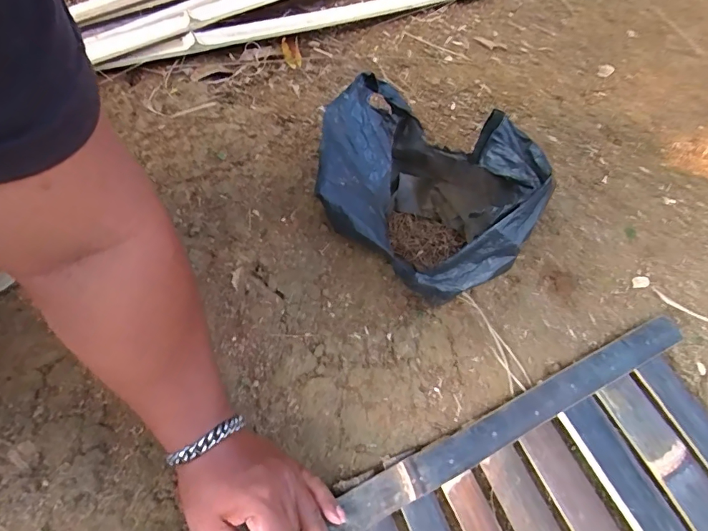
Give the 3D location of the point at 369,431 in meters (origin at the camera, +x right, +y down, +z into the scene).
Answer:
(0.015, 0.163, 0.424)

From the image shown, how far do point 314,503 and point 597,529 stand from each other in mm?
256

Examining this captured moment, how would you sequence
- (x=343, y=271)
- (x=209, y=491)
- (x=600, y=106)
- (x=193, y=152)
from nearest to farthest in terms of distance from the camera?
(x=209, y=491), (x=343, y=271), (x=193, y=152), (x=600, y=106)

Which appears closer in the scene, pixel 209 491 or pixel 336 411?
pixel 209 491

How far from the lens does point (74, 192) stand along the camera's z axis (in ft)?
0.697

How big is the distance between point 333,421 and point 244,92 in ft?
1.580

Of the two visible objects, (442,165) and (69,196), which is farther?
(442,165)

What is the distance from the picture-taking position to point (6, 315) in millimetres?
451

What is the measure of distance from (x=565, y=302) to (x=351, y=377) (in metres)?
0.273

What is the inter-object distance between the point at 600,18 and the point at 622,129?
26.5 centimetres

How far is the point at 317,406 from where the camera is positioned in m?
0.430

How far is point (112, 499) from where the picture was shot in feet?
1.246

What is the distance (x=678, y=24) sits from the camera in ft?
2.656

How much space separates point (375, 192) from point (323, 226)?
0.252ft

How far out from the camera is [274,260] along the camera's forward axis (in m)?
0.508

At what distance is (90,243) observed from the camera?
0.752 ft

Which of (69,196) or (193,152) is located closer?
(69,196)

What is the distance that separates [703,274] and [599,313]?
0.163 metres

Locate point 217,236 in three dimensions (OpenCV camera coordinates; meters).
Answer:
(-0.163, -0.035, 0.516)

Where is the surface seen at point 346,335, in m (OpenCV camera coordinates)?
(-0.008, 0.077, 0.468)

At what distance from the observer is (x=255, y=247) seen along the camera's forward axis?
51.2 cm

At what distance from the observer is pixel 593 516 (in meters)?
0.392

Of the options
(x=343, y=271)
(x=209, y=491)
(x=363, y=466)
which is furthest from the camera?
(x=343, y=271)
